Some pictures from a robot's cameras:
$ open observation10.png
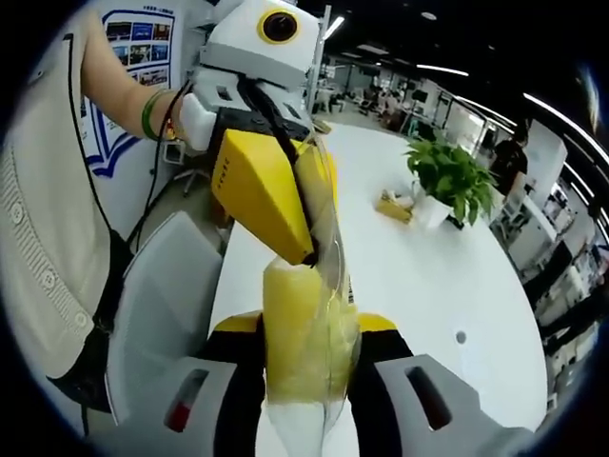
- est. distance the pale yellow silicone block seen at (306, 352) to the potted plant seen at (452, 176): 642 mm
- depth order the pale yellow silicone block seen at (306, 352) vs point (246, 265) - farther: point (246, 265)
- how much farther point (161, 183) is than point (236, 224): 1201 mm
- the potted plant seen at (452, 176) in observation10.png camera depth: 483 mm
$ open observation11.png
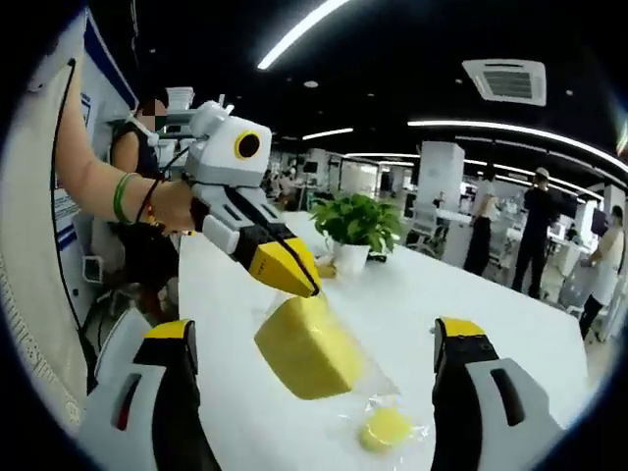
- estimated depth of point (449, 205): 4416 mm
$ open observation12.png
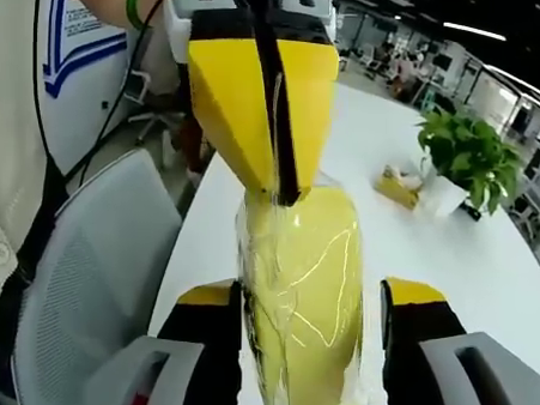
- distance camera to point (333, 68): 67 mm
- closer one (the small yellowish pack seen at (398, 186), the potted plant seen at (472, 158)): the potted plant
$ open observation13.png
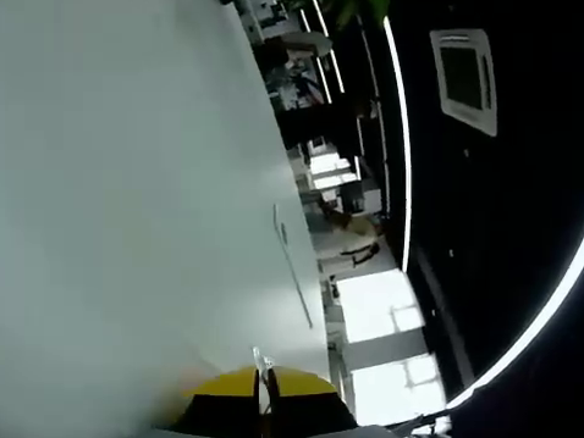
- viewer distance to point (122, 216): 75 mm
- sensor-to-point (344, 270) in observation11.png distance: 824 mm
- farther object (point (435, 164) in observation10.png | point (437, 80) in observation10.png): point (437, 80) in observation10.png
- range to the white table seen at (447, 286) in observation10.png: 473 mm
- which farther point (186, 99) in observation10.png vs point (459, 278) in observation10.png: point (459, 278) in observation10.png
